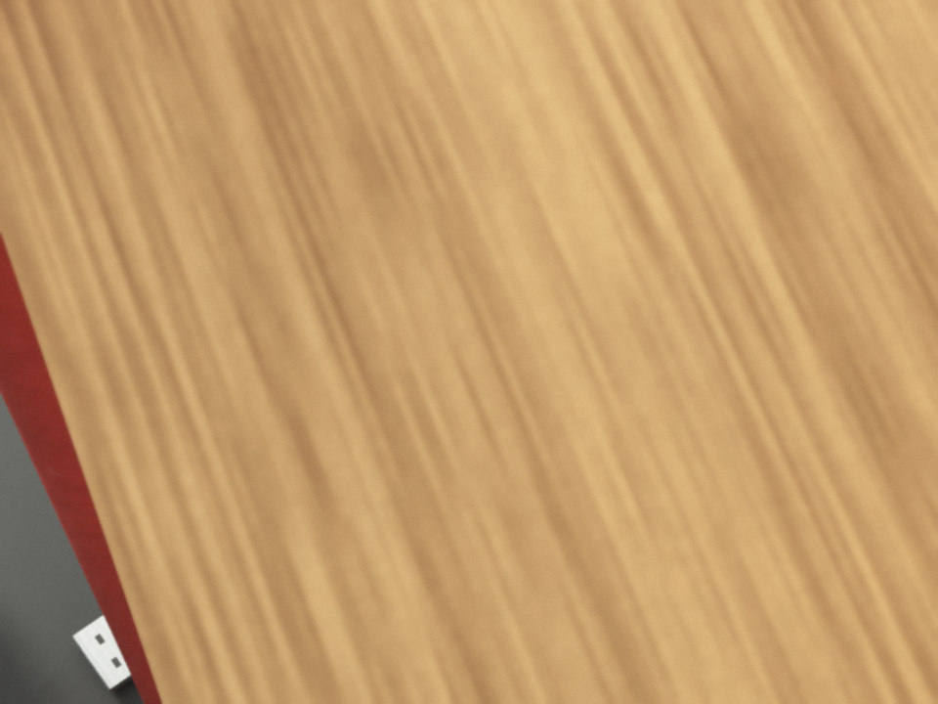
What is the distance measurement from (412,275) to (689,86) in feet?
0.11

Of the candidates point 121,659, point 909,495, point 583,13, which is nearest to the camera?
point 909,495

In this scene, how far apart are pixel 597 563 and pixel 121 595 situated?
0.19 meters

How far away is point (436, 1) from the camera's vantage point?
24.9 cm

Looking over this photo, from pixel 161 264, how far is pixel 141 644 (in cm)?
19.6

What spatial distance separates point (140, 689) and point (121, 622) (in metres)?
0.05

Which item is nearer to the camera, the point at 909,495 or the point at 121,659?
the point at 909,495

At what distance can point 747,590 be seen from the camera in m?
0.23

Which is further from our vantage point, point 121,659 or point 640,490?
point 121,659

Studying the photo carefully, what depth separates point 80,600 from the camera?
0.55 meters

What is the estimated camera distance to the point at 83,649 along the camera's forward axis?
1.753ft

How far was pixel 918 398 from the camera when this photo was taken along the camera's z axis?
0.23m

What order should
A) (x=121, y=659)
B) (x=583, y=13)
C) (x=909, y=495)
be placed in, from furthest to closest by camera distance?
(x=121, y=659)
(x=583, y=13)
(x=909, y=495)

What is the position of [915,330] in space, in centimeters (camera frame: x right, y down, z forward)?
(4.0, -0.2, 23.5)

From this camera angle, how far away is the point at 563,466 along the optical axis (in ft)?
0.76

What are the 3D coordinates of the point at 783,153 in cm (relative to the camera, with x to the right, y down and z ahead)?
(2.9, -1.9, 24.2)

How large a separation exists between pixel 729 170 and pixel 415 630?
0.174ft

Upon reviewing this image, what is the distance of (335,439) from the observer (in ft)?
0.76

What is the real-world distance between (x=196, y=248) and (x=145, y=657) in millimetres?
203

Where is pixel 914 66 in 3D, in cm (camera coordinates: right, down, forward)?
(4.2, -2.7, 24.6)

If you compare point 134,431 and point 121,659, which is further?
point 121,659

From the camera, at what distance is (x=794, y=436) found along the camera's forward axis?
231 millimetres

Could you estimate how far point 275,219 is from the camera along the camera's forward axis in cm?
24.0
